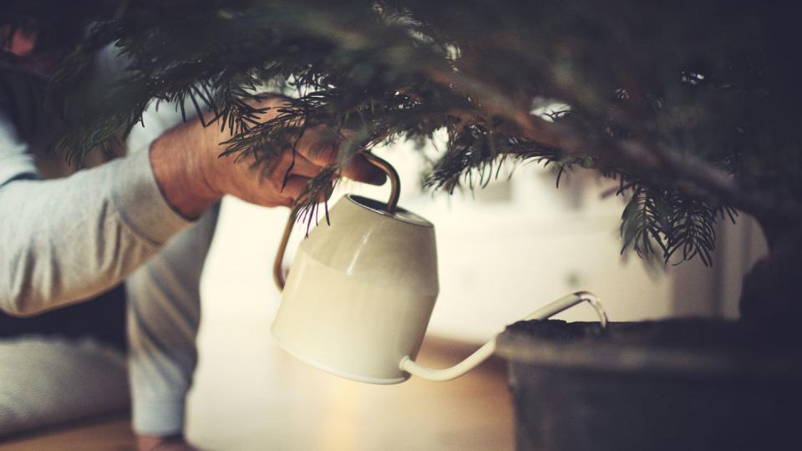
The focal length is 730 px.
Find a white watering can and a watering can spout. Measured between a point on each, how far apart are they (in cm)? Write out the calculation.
White watering can: pixel (370, 293), depth ≈ 58.9 cm
Watering can spout: pixel (490, 345), depth ≈ 52.0 cm
Difference in the image plane ≈ 9.4 cm
Depth difference = 58.9 - 52.0 = 6.9 cm
Straight-line distance = √(difference in the image plane² + depth difference²) = √(9.4² + 6.9²) = 11.7 cm
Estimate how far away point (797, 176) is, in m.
0.422
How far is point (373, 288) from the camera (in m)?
0.590
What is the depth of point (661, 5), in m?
0.362
